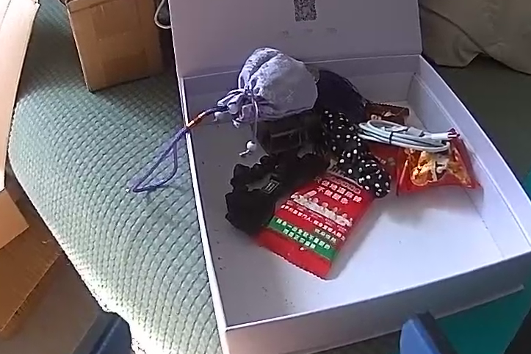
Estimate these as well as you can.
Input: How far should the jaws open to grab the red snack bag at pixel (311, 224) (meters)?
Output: The red snack bag at pixel (311, 224) is roughly 0.055 m across.
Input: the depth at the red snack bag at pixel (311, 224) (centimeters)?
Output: The camera is separated from the red snack bag at pixel (311, 224) by 33.0 cm.
